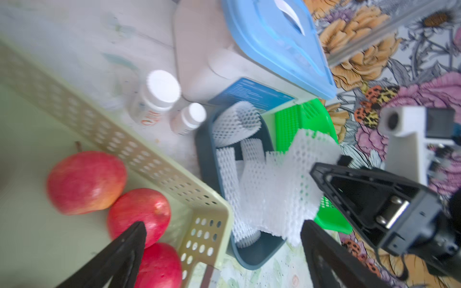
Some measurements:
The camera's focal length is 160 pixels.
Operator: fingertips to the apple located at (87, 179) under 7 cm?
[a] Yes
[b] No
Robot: [b] No
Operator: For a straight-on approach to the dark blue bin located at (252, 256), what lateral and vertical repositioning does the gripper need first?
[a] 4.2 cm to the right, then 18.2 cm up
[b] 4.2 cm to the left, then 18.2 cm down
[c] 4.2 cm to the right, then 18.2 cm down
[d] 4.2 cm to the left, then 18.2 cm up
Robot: [c] 4.2 cm to the right, then 18.2 cm down
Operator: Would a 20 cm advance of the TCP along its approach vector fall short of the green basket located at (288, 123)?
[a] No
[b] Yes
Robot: [b] Yes
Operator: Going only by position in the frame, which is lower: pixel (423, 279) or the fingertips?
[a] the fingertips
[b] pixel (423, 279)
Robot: [b] pixel (423, 279)
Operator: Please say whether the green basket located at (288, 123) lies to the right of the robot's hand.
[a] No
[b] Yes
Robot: [b] Yes
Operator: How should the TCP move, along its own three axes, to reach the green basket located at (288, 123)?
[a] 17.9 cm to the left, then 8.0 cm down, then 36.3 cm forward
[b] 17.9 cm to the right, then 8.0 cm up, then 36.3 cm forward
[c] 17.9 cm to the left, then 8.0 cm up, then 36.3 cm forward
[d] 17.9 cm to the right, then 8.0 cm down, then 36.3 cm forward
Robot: [d] 17.9 cm to the right, then 8.0 cm down, then 36.3 cm forward
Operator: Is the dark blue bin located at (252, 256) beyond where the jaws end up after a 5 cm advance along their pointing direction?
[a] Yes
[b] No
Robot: [a] Yes
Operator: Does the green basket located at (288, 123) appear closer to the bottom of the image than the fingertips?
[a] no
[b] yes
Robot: [a] no
